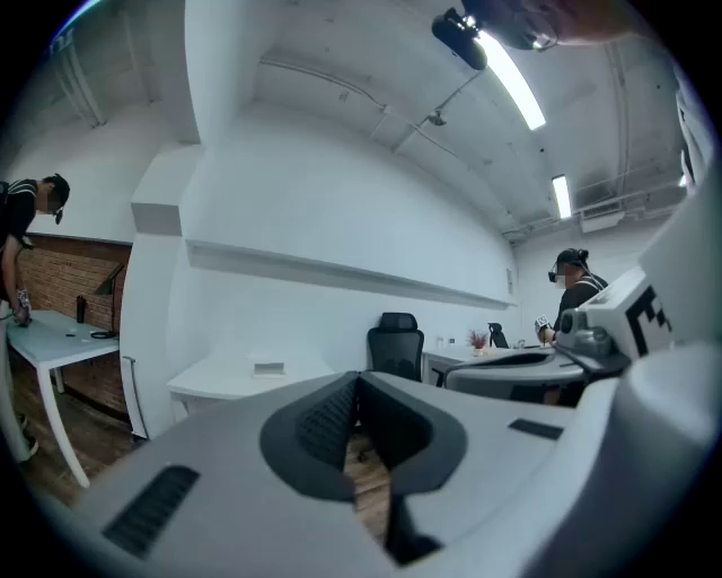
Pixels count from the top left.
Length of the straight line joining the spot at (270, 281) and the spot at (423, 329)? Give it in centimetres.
approx 158 cm

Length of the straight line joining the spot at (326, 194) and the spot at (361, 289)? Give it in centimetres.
approx 86 cm

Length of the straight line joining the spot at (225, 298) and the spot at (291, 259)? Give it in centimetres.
approx 55 cm

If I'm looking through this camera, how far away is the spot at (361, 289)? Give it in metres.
Maybe 1.50 m.

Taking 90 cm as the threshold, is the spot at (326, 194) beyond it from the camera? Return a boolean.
True

